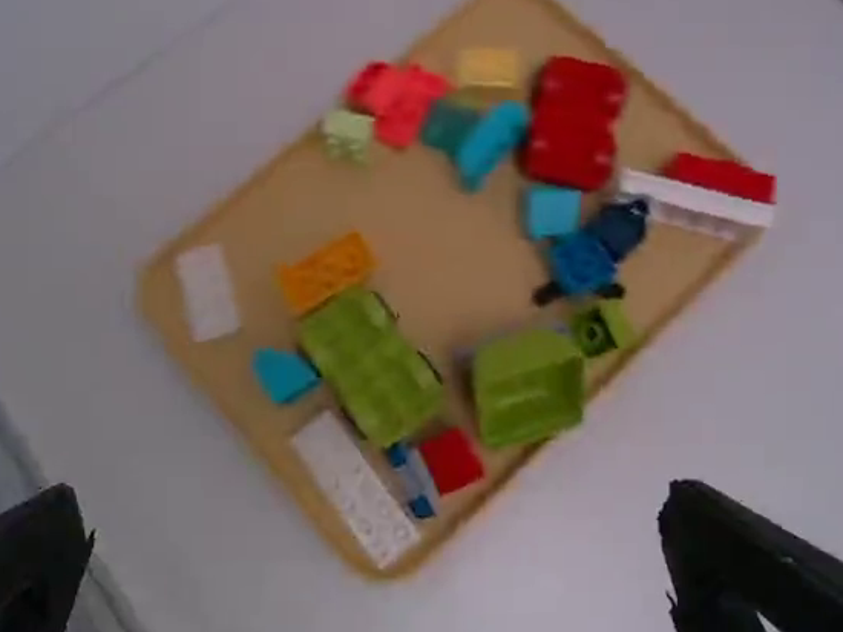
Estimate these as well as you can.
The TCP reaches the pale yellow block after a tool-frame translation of 82 mm right, 31 mm up and 388 mm forward.
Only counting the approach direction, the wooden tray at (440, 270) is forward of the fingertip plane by 307 mm.
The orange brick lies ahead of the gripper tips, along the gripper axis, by 289 mm.
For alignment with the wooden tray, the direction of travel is right.
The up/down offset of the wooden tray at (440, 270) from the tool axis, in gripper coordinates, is 91 mm down.
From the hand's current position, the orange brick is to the left.
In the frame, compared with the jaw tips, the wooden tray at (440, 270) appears higher.
